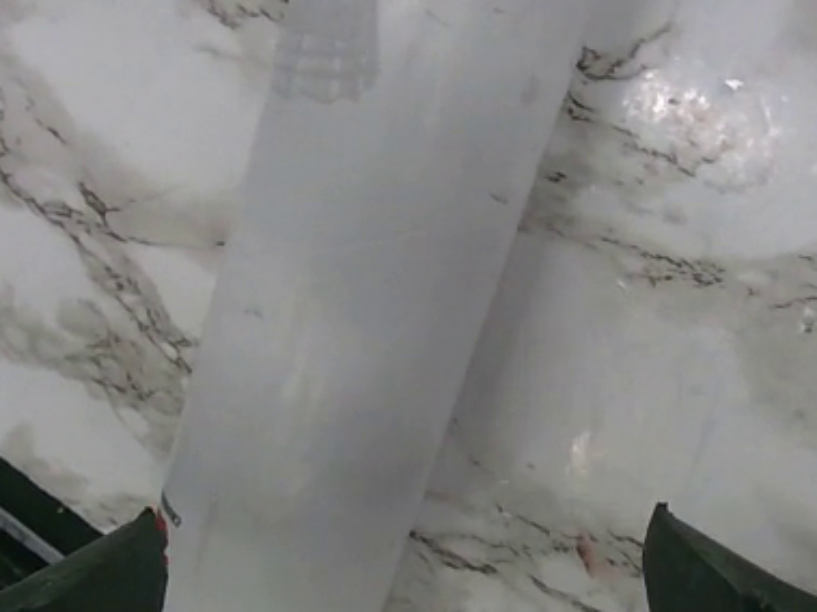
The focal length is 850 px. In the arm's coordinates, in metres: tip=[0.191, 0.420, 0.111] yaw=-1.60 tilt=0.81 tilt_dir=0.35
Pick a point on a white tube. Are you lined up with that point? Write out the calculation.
White tube: at (427, 48)
Going straight down, the gripper lands at: (534, 459)
Gap right in the image: about -0.005 m
Gap up in the image: about 0.091 m
Image right, in the arm's axes = (cos(yaw), sin(yaw)) = (cos(-1.60), sin(-1.60)) = (-0.029, -1.000)
Image up, in the arm's axes = (-sin(yaw), cos(yaw)) = (1.000, -0.029)
Move = gap right * image right + gap up * image up = -0.005 * (-0.029, -1.000) + 0.091 * (1.000, -0.029) = (0.091, 0.002) m
New position = tip + move = (0.191, 0.420) + (0.091, 0.002) = (0.282, 0.422) m
Distance to move = sqrt(0.091^2 + 0.002^2) = 0.091 m
Lined up (within 0.02 m)? 0.091 >= 0.02, so no
